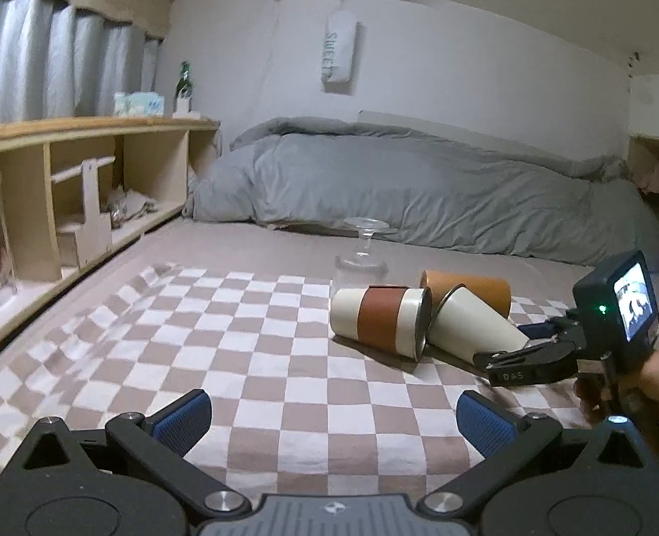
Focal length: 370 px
Input: Tell me whether the brown sleeve at (380, 321) is closer to the camera than the grey duvet at (410, 192).
a: No
b: Yes
Output: b
Input: How much distance separates the camera from the checkered cloth at (186, 331)?
a: 0.25 m
b: 0.41 m
Output: b
Input: Which one's nearer, the spot at (183, 305) or the spot at (409, 165)?
a: the spot at (409, 165)
b: the spot at (183, 305)
Output: b
Input: does the camera sit more than 2.6 m from the spot at (503, 85)
a: No
b: Yes
Output: a
Input: From the camera, how far is the spot at (644, 187)?
a: 3.22 m
b: 1.26 m
c: 5.15 m
d: 2.02 m
Output: b
Input: The spot at (538, 175) farther than the spot at (143, 394) by?
a: 0.50 m
b: 1.00 m
c: 1.98 m
Output: b
Input: Camera-to-spot at (334, 108) range?
a: 3.05 m
b: 0.30 m
c: 0.65 m
d: 1.40 m
Output: d
